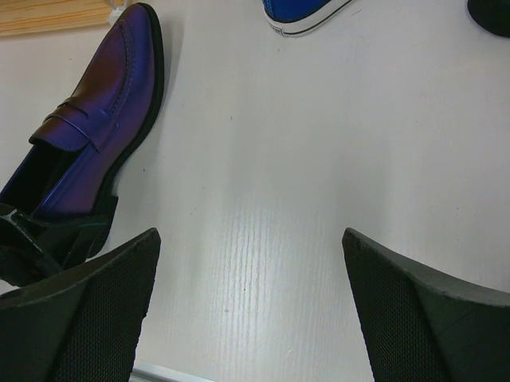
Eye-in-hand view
Operator: Which direction would be a mistaken instruction for sliding from the purple shoe seen at [84, 142] over to the blue sneaker seen at [292, 17] in this image, left or right?
Robot: left
Operator: Cropping away the upper part of the picture bit by bit, which of the blue sneaker seen at [292, 17] or the purple shoe seen at [84, 142] is the last to remain?
Robot: the purple shoe
Operator: Project the centers of the purple shoe seen at [84, 142] and the blue sneaker seen at [292, 17] onto the image's horizontal axis. Which end of the resulting interval, right or left, comes from the purple shoe seen at [84, 142]?
Robot: left
